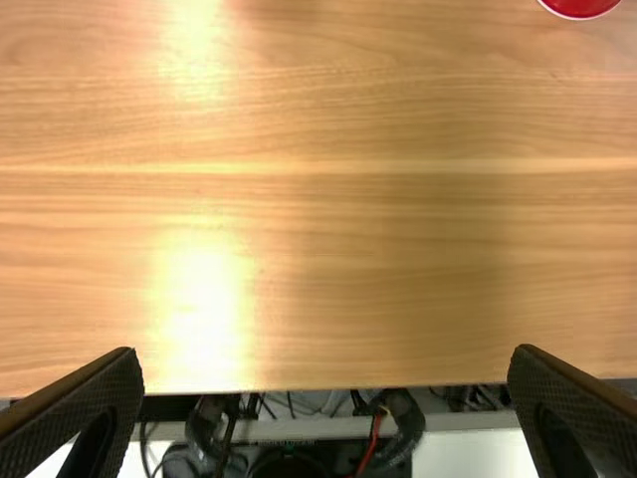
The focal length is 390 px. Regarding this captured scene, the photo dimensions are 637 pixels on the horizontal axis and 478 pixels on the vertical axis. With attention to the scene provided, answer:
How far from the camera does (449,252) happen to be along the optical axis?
323 mm

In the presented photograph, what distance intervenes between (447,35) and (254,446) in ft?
1.242

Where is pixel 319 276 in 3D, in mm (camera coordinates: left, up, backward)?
(2, -32, -317)

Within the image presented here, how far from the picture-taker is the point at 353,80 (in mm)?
315

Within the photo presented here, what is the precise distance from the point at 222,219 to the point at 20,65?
19.4 cm

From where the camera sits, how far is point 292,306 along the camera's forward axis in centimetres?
31.6

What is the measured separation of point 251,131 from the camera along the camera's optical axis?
0.311 metres

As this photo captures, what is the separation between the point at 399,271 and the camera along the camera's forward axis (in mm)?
321

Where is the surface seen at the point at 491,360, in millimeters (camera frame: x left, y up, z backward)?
(-143, -105, -328)

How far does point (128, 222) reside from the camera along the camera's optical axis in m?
0.306

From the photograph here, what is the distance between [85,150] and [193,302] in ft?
0.478

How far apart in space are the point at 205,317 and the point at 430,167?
219 mm

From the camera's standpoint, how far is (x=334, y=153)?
0.315 m

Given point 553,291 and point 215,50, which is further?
point 553,291

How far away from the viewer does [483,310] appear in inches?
12.85

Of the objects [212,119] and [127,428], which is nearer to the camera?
[127,428]

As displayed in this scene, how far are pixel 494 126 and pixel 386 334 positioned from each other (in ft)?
0.639

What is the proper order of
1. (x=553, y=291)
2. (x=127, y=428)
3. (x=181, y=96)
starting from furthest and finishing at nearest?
(x=553, y=291), (x=181, y=96), (x=127, y=428)

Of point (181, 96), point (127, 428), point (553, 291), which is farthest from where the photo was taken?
point (553, 291)

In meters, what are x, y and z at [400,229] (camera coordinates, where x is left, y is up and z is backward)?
(-0.065, 0.006, -0.320)

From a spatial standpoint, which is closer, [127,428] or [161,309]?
[127,428]

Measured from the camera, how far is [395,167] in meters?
0.319

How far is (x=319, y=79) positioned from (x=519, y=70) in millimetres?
168
